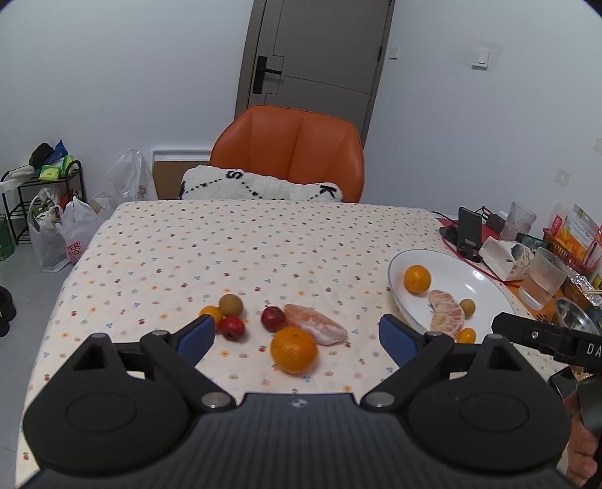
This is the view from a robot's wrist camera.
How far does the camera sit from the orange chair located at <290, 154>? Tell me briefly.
85.3 cm from the camera.
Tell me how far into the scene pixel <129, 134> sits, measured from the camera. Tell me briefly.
134.1 cm.
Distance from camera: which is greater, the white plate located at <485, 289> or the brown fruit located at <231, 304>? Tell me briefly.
The white plate sits farther back.
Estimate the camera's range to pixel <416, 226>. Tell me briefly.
Roughly 57.1 cm from the viewpoint.
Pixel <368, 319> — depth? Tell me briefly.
The depth is 31.5 cm.
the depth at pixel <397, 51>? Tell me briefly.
I'd say 131.9 cm.
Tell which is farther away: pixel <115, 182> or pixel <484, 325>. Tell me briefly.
That would be pixel <115, 182>.
